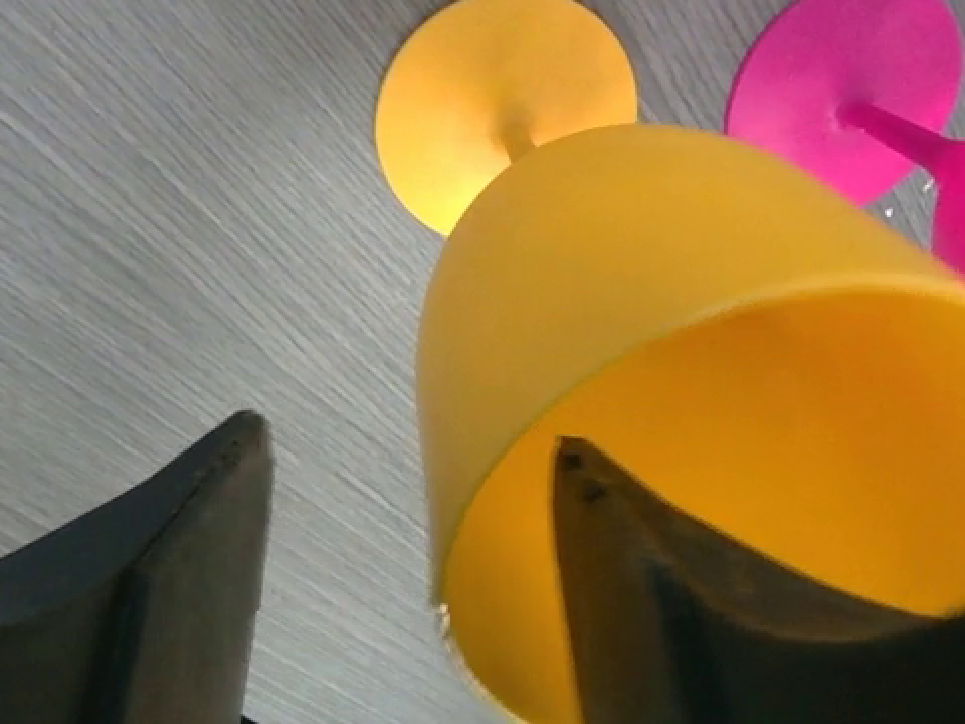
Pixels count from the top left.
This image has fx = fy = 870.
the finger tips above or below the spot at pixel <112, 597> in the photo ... above
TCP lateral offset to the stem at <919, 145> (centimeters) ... 12.9 to the right
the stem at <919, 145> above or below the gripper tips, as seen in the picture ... above
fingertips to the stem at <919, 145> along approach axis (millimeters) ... 96
